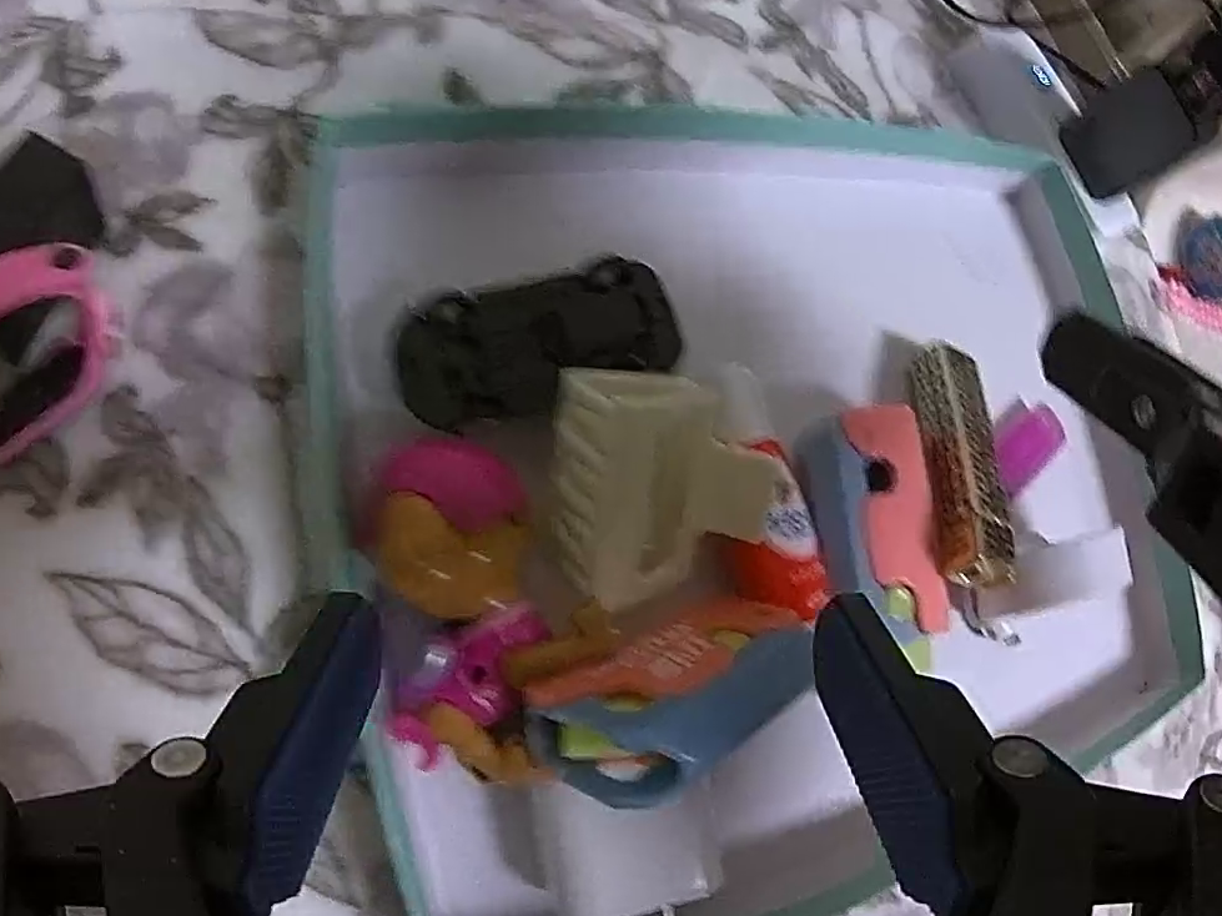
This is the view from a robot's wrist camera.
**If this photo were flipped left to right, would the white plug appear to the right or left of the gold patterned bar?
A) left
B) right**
B) right

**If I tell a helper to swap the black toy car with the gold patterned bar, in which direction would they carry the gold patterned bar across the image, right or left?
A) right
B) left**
B) left

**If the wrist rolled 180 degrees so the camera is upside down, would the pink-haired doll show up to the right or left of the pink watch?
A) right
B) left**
B) left

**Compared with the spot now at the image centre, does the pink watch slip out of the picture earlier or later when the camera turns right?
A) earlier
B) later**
A) earlier

